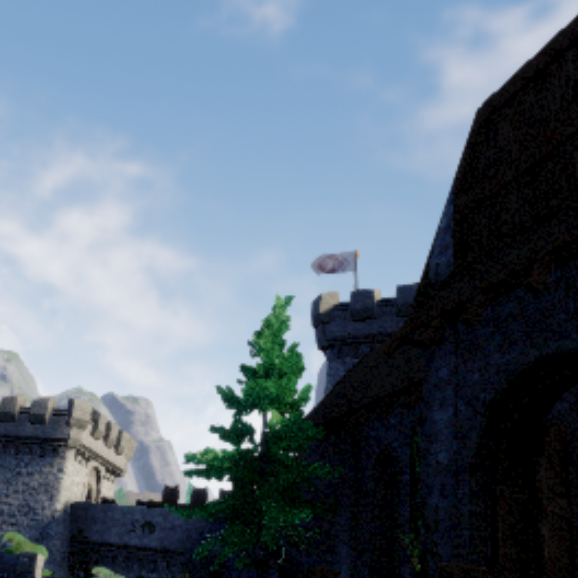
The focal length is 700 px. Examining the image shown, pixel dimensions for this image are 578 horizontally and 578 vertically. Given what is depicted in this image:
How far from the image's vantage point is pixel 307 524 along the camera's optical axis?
23.2m

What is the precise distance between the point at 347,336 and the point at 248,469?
2244 centimetres

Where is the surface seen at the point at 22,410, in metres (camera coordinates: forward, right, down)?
(46.71, -19.01, 8.79)

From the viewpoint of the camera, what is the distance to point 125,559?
43114mm

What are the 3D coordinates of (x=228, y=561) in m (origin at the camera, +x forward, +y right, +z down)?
(19.16, -1.76, 7.72)

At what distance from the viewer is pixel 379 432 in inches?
808

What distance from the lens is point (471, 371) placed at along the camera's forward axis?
12.3 meters

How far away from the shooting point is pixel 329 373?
139 feet

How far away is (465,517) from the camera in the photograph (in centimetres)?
1102

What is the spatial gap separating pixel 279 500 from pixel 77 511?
30638 mm

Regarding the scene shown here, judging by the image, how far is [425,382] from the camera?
1332cm

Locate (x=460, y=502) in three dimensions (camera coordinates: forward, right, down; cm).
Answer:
(1163, 259, 345)

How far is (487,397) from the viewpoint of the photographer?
11319 millimetres

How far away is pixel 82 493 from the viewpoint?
47.4 meters
